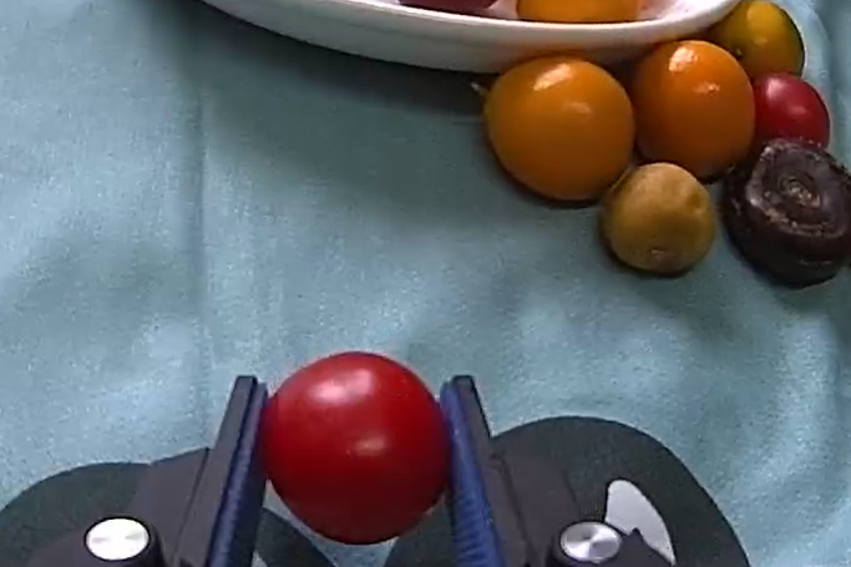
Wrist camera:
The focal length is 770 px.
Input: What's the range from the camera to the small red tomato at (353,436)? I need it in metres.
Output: Maybe 0.102 metres.
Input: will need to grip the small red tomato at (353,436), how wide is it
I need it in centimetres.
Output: About 2.6 centimetres, judging by the image.
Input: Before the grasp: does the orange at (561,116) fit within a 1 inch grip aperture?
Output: No.
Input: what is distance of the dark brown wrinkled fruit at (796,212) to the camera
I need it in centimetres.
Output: 18.0 centimetres from the camera.
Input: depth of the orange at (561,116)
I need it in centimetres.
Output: 18.2 centimetres or so.
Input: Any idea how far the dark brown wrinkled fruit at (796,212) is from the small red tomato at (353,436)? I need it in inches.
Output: The distance is about 5.7 inches.
